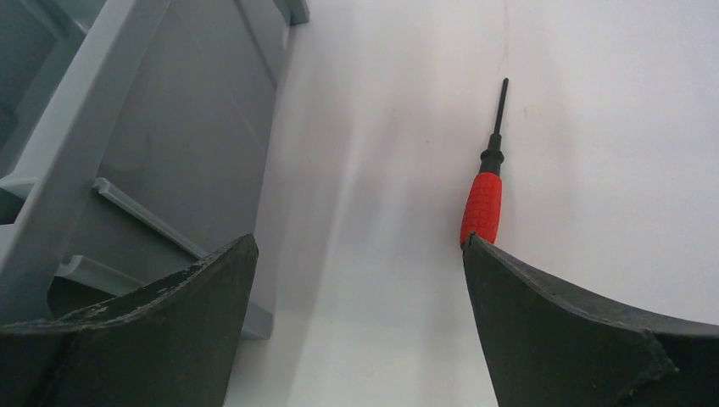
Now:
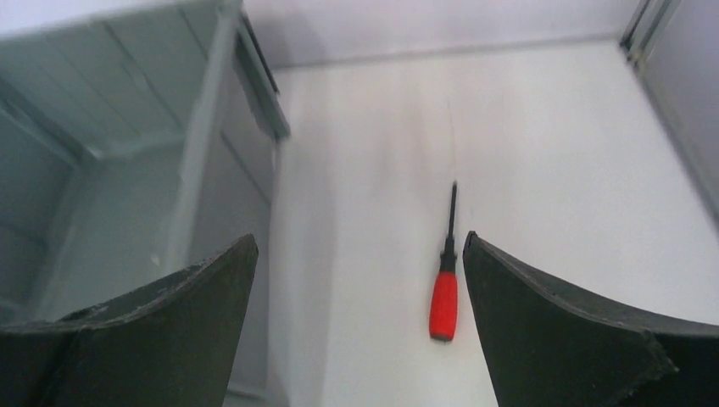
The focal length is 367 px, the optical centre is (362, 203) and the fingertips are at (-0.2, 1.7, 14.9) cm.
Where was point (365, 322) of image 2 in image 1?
[380, 224]
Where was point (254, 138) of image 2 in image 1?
[265, 5]
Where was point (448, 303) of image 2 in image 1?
[488, 204]
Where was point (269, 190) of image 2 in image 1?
[277, 69]
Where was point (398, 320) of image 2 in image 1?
[422, 224]
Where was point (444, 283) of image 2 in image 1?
[484, 184]
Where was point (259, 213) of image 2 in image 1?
[259, 91]
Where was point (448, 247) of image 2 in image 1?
[492, 145]
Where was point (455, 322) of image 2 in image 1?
[496, 228]
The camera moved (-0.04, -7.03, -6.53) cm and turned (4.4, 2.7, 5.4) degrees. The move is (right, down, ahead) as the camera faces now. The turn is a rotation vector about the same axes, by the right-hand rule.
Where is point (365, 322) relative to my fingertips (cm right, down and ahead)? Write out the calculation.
Match in image 1: (380, 224)
Lens distortion: small
Without the rotation = (380, 224) rotated by (-4.4, -2.7, -5.4) degrees = (366, 251)
Shift in y = 251 - 322 = -71 px
Pixels from centre = 251 - 203 = 48 px
Depth = (focal length × move down - pixels from centre × move ahead) / shift = (367 × (-7.03) - 48 × (-6.53)) / (-71) = (-2580.01 - (-313.44)) / (-71) = -2266.57 / (-71) = 31.9 cm
Right of the camera = (x - centre x) × depth / focal length = (365 - 362) × 31.9 / 367 = 0.3 cm
Down from the camera = (y - centre y) × depth / focal length = (322 - 203) × 31.9 / 367 = 10.3 cm
Offset = (right, down, depth) - fingertips = (0.3, 10.3, 31.9) - (-0.2, 1.7, 14.9) = (0.5, 8.6, 17.0) cm
Is that point where the fingertips would close? no
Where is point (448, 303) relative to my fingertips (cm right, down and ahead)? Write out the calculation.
Match in image 1: (488, 204)
Lens distortion: small
Without the rotation = (488, 204) rotated by (-4.4, -2.7, -5.4) degrees = (470, 221)
Shift in y = 221 - 303 = -82 px
Pixels from centre = 221 - 203 = 18 px
Depth = (focal length × move down - pixels from centre × move ahead) / shift = (367 × (-7.03) - 18 × (-6.53)) / (-82) = (-2580.01 - (-117.54)) / (-82) = -2462.47 / (-82) = 30.0 cm
Right of the camera = (x - centre x) × depth / focal length = (448 - 362) × 30.0 / 367 = 7.0 cm
Down from the camera = (y - centre y) × depth / focal length = (303 - 203) × 30.0 / 367 = 8.2 cm
Offset = (right, down, depth) - fingertips = (7.0, 8.2, 30.0) - (-0.2, 1.7, 14.9) = (7.2, 6.5, 15.1) cm
Is that point where the fingertips would close? no
